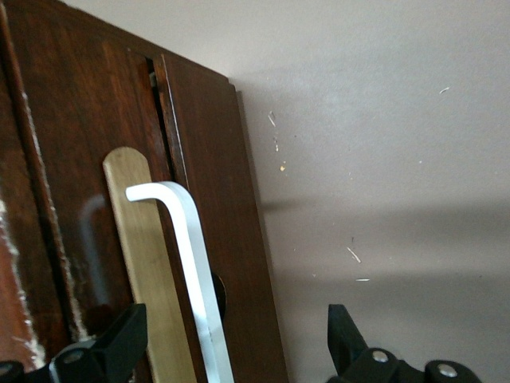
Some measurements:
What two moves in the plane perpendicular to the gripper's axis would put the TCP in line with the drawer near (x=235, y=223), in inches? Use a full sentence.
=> To center the drawer near (x=235, y=223) on the tool axis, the gripper moves 0.3 in left and 1.2 in up.
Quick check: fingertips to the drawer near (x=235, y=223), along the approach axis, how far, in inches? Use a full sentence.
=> To be level with the drawer near (x=235, y=223), the gripper must still advance 3.4 in.
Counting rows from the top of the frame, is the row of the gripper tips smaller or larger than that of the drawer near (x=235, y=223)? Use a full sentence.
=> The row number is larger for the gripper tips.
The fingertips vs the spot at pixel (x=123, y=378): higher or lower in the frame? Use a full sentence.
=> The fingertips are higher in the frame.
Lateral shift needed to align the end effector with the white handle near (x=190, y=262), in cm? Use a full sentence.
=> The left-right offset of the white handle near (x=190, y=262) with respect to the end effector is 2.2 cm left.
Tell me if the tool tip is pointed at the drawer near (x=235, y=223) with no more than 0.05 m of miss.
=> yep
